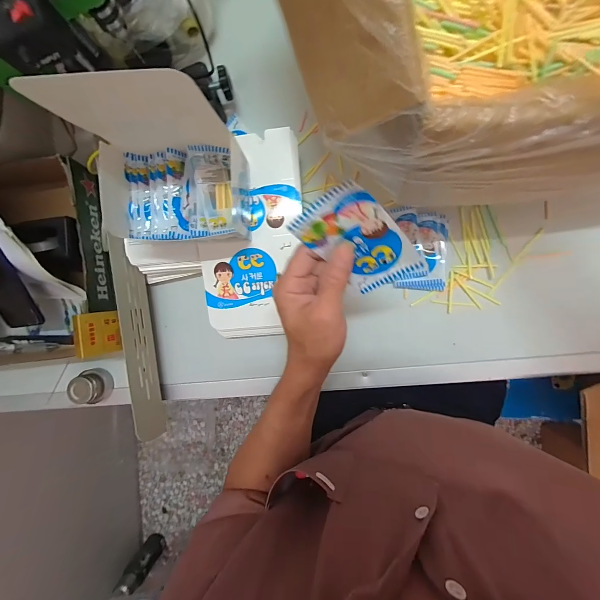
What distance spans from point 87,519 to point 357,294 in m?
1.10

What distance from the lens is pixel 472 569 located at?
0.607 feet

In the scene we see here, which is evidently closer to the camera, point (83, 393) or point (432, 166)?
point (432, 166)

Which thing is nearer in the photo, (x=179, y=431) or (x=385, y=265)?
(x=385, y=265)

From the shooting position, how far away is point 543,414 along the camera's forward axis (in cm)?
71.3

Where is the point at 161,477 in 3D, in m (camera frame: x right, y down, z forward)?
(-0.516, 0.663, 1.136)

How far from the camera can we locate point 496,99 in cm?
22.4

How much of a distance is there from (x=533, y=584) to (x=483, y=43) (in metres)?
0.42

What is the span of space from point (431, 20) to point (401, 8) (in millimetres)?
124

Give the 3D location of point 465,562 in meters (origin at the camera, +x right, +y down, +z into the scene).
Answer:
(0.103, 0.163, 0.190)

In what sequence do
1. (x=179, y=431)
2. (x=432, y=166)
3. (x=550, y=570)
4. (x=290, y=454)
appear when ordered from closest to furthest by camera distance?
(x=550, y=570)
(x=432, y=166)
(x=290, y=454)
(x=179, y=431)

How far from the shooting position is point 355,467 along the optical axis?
298 millimetres

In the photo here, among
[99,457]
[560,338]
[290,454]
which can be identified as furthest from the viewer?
[99,457]

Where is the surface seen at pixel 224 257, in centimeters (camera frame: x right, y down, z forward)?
(-10.2, -5.8, 41.4)

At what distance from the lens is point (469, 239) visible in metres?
0.43

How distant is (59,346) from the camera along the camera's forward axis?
1.544ft

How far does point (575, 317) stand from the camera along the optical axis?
454 mm

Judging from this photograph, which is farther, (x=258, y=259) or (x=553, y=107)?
(x=258, y=259)

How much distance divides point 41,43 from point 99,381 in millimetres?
396

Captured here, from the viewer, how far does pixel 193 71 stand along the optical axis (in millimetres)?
445

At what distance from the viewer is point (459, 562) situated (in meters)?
0.19

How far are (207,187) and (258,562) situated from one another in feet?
1.16

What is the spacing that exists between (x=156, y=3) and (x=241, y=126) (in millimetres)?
160
